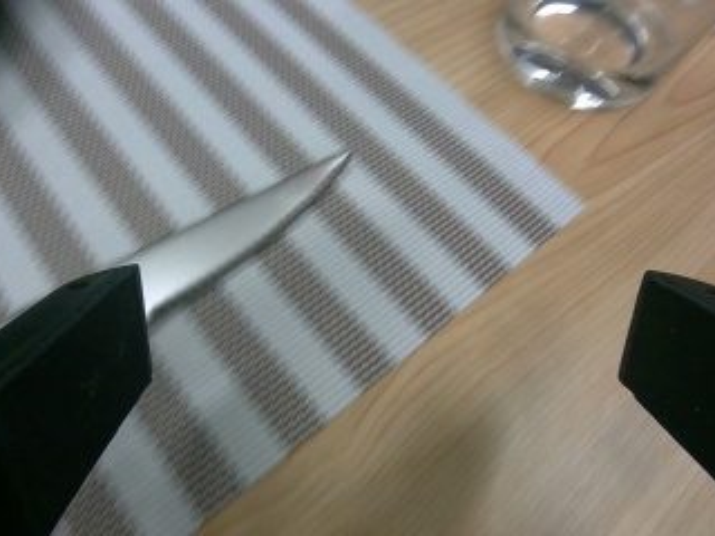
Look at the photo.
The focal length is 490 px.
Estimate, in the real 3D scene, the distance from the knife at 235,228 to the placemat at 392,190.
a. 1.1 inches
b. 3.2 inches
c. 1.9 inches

c

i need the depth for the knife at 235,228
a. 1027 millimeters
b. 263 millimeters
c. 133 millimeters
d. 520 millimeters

c

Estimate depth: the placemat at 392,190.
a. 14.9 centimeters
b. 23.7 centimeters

a

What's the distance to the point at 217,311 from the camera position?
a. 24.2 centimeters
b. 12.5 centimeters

b

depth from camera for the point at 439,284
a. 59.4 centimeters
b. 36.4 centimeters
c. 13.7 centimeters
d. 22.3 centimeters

c

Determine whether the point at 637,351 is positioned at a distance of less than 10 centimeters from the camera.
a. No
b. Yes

b

